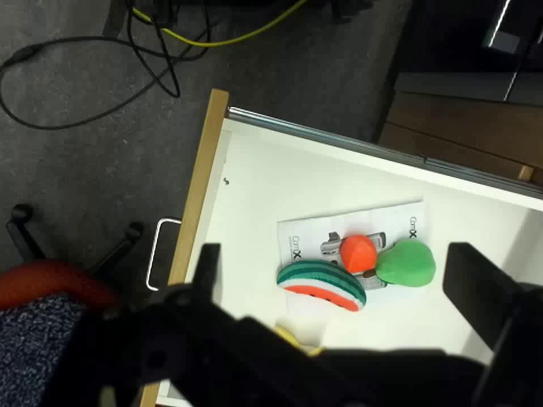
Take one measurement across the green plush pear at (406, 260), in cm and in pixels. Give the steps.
True size ≈ 6.5 cm
Edge pixels: (403, 284), (410, 239)
Size in pixels = √((410 - 403)² + (284 - 239)²) = 46 px
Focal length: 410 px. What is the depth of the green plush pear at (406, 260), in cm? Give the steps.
Distance from the camera = focal length × true size / size in pixels = 410 × 6.5 / 46 = 57.9 cm
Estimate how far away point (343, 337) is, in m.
0.654
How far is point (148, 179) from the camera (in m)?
1.282
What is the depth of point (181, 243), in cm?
46.7
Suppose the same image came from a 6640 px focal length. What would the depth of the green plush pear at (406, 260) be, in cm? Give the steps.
Distance from the camera = focal length × true size / size in pixels = 6640 × 6.5 / 46 = 938.3 cm
